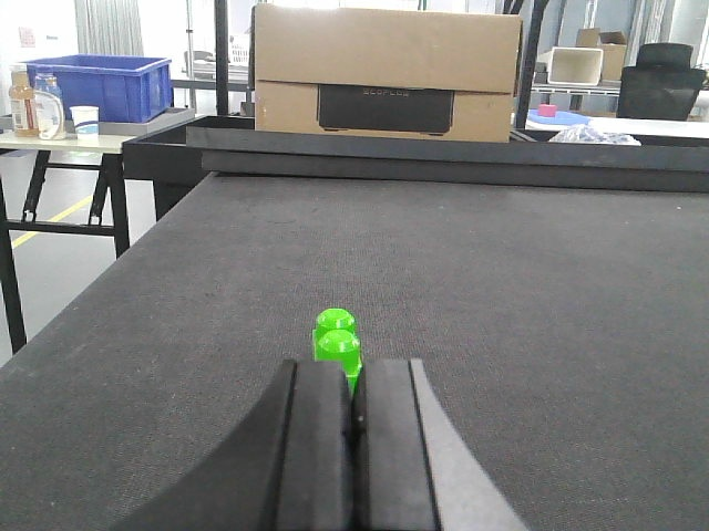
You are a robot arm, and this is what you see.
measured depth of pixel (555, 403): 38.7 cm
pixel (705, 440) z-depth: 35.4 cm
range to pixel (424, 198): 90.0 cm
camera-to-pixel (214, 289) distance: 54.5 cm
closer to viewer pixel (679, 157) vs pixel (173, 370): pixel (173, 370)
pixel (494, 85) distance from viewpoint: 102.0 cm
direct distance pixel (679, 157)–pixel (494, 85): 36.9 cm
